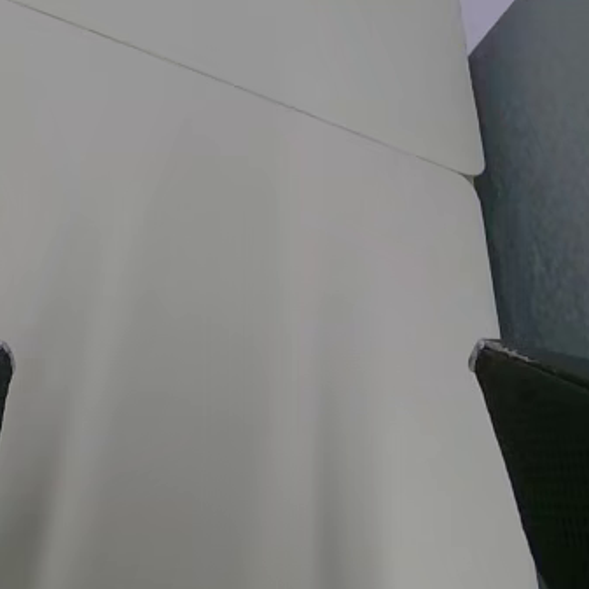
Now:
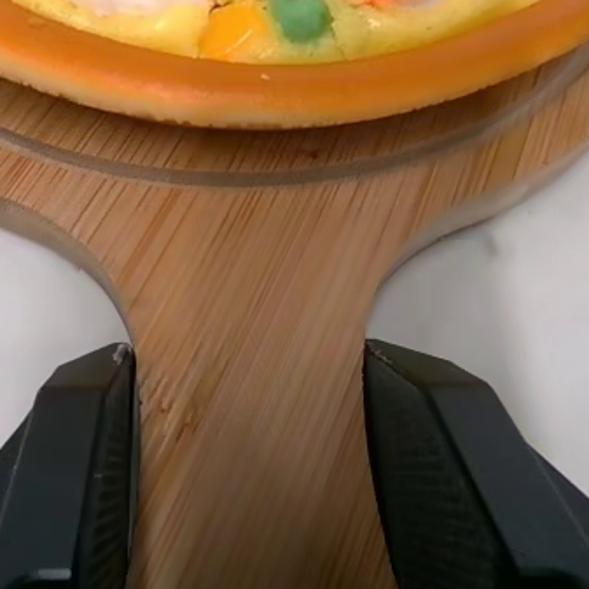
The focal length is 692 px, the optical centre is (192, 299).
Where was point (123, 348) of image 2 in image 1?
on the gripper
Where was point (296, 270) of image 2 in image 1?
out of view
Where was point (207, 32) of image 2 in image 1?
out of view
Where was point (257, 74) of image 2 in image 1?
out of view
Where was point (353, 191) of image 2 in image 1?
out of view
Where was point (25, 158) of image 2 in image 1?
out of view
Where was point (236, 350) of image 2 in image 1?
out of view
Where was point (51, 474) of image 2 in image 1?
on the gripper
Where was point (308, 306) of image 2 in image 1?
out of view
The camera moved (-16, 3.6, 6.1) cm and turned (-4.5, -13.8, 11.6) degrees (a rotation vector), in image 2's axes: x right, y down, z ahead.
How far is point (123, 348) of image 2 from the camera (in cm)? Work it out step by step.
Same point in image 1: it moves with the camera, so can't triangulate
Depth ≈ 9.5 cm
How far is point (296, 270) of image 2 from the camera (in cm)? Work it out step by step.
Same point in image 1: out of view, so can't triangulate
Depth ≈ 10.3 cm
